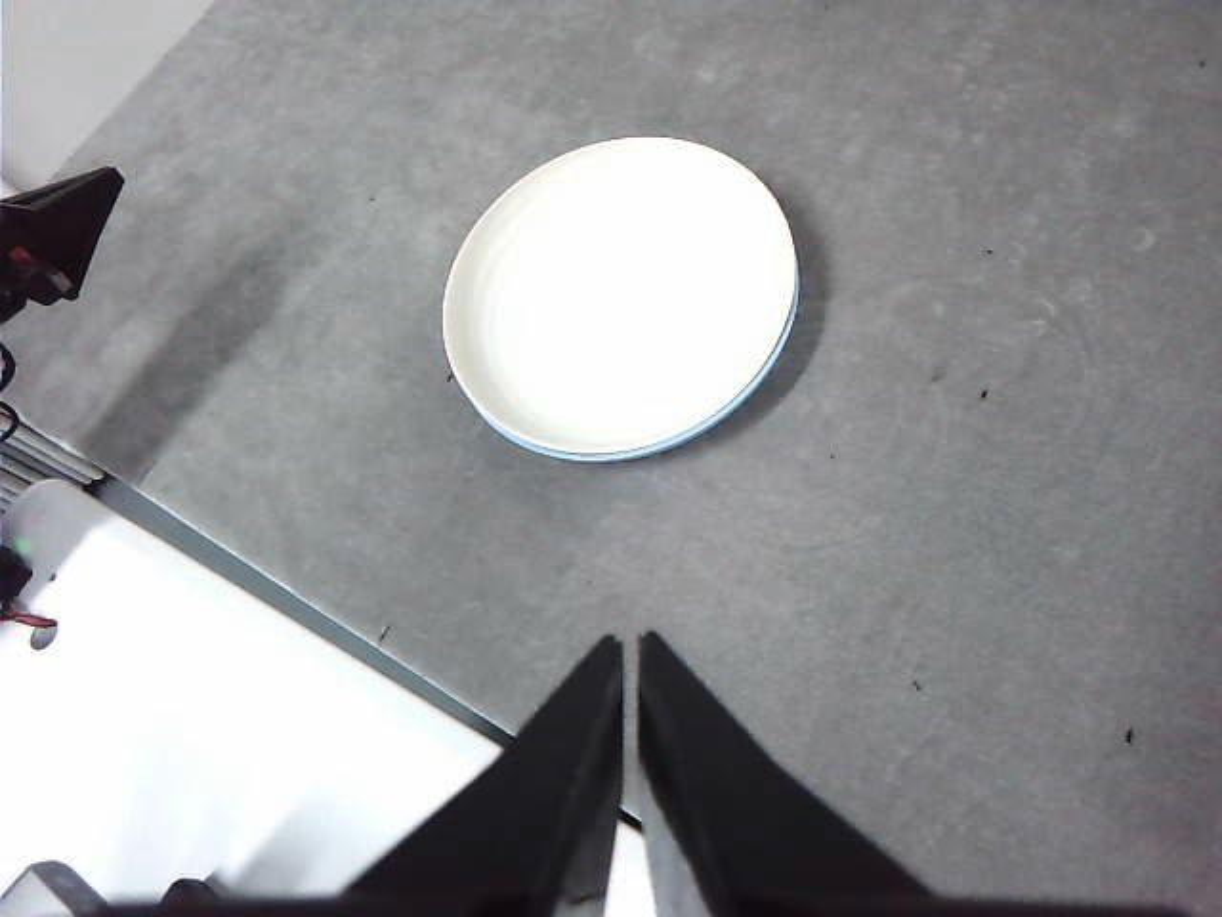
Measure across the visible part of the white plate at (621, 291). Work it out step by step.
True size ~ 19.9 cm
Edges: (471, 398), (772, 198)
Apparent size = sqrt((772 - 471)**2 + (398 - 198)**2) = 361 px
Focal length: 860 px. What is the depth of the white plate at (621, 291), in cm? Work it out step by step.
Distance = focal length * true size / apparent size = 860 * 19.9 / 361 = 47.4 cm
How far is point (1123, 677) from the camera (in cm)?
35.7
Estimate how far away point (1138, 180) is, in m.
0.456
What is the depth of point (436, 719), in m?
0.429
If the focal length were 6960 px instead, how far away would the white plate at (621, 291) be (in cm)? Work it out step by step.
Distance = focal length * true size / apparent size = 6960 * 19.9 / 361 = 383.7 cm
